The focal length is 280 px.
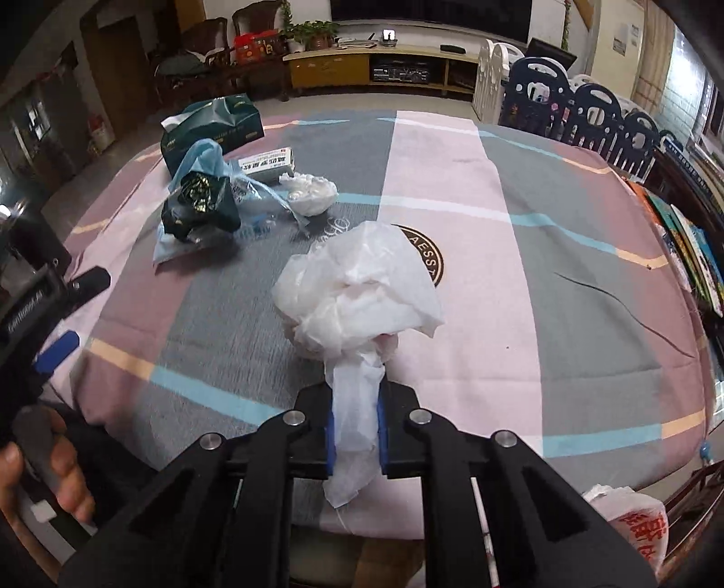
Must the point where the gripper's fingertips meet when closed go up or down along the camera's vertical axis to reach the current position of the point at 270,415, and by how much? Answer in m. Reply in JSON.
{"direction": "down", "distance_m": 0.038}

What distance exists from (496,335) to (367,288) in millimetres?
117

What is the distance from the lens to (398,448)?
6.9cm

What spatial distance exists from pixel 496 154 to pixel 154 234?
1.466 ft

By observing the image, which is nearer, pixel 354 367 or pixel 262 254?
pixel 354 367

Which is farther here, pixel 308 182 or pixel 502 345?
pixel 308 182

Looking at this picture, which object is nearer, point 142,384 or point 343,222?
point 142,384

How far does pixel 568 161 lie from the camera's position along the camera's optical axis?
31.8 centimetres

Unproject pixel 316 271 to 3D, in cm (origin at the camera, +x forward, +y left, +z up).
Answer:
(11.4, 1.7, 0.9)

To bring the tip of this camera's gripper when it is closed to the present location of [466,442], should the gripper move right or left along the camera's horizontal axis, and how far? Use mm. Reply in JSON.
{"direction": "right", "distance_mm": 31}

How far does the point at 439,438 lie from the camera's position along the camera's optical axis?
68 mm

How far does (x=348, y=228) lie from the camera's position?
0.238 metres

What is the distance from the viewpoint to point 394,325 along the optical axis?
0.349ft

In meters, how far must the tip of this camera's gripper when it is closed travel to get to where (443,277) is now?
0.109

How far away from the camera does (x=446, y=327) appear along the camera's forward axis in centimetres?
18.1

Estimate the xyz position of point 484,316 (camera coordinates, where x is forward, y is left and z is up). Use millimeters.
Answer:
(183, -90, -16)

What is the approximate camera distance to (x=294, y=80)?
65.52 inches

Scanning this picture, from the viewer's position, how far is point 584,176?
0.971 ft

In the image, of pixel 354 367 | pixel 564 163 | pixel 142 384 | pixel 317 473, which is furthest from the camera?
pixel 564 163

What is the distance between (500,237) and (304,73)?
7.253 feet

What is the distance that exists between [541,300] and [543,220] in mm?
105

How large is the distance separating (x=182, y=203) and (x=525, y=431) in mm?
303

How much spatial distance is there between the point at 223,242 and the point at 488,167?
0.310 meters

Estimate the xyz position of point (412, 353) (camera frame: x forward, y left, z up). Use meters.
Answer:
(0.172, -0.034, -0.038)

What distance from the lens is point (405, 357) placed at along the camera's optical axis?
0.171m

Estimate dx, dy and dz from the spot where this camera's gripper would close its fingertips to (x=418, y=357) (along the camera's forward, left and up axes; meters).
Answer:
(0.041, -0.037, -0.004)

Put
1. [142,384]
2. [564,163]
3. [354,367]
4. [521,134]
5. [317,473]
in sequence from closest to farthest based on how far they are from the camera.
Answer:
[317,473] < [354,367] < [142,384] < [564,163] < [521,134]
